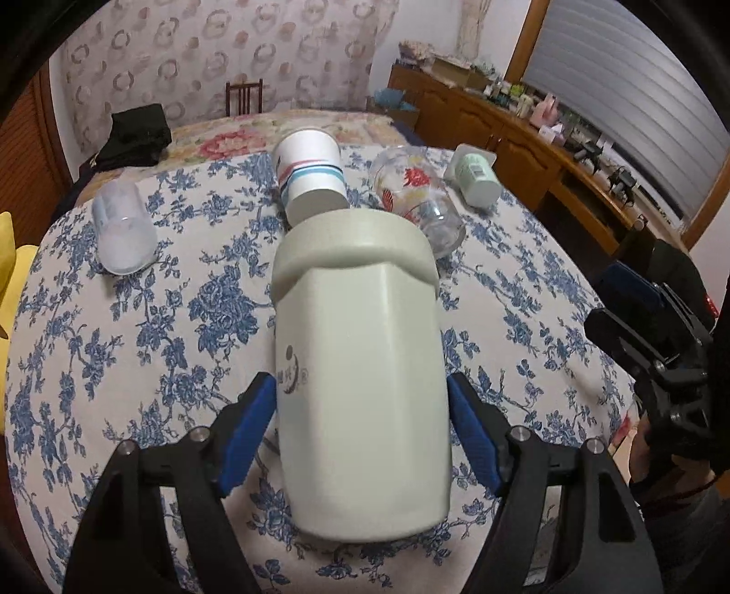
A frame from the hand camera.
which farther the spot at pixel [210, 381] vs the spot at pixel [346, 524] = spot at pixel [210, 381]
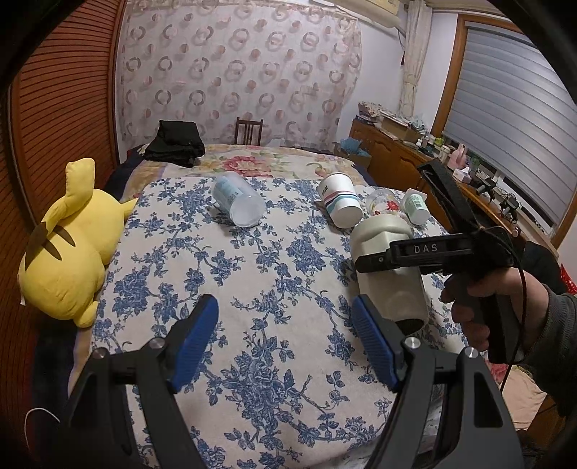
which farther the spot at pixel [386, 277] vs the spot at pixel [402, 110] = spot at pixel [402, 110]
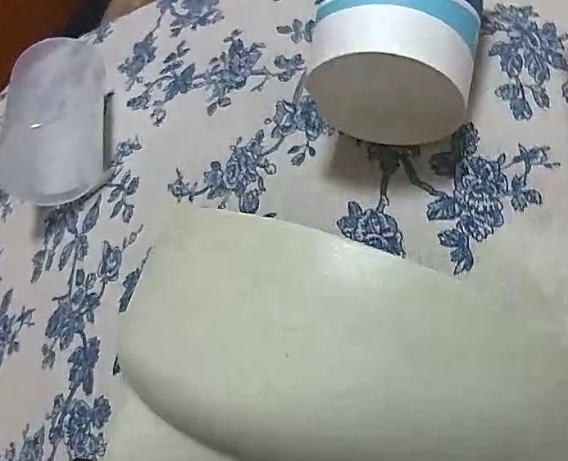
which farther the spot at pixel [85, 119] vs the spot at pixel [497, 435] = spot at pixel [85, 119]
